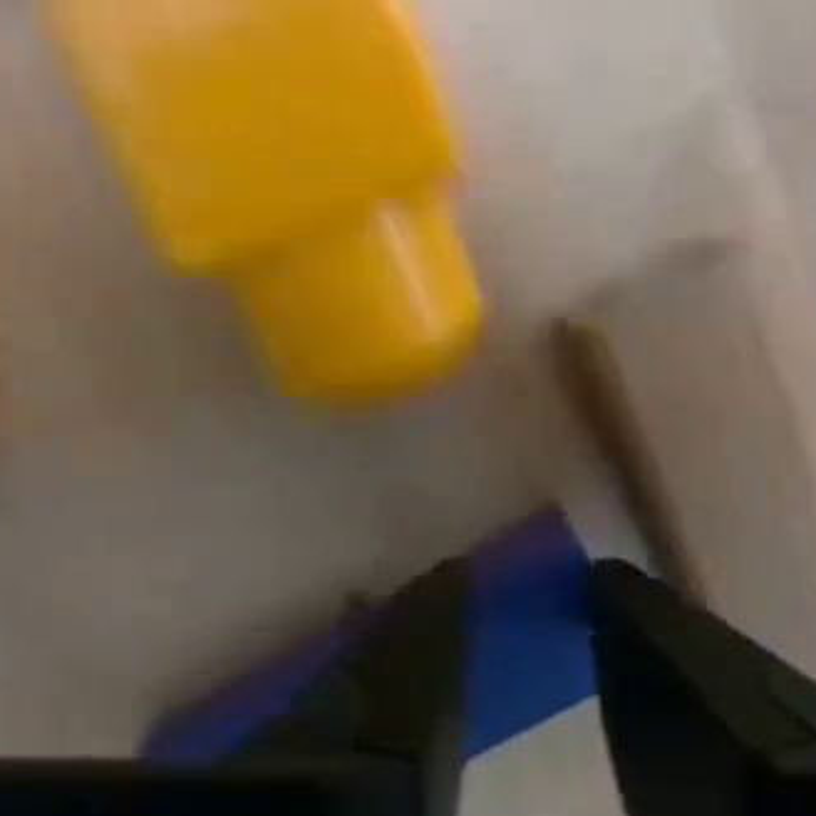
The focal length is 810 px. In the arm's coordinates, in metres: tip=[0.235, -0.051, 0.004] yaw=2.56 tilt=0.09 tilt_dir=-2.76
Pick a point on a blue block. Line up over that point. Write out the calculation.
Blue block: pixel (499, 651)
Where the gripper would land: (531, 586)
Gap right in the image ≈ -0.005 m
Gap up in the image ≈ -0.009 m
Image right, in the arm's axes = (cos(yaw), sin(yaw)) = (cos(2.56), sin(2.56)) = (-0.836, 0.549)
Image up, in the arm's axes = (-sin(yaw), cos(yaw)) = (-0.549, -0.836)
Move = gap right × image right + gap up × image up = -0.005 × (-0.836, 0.549) + (-0.009) × (-0.549, -0.836) = (0.009, 0.005) m
New position = tip + move = (0.235, -0.051) + (0.009, 0.005) = (0.244, -0.046) m
Length of the move = √(0.009² + 0.005²) = 0.010 m
Lined up already (within 0.02 m)? 0.010 < 0.02, so yes
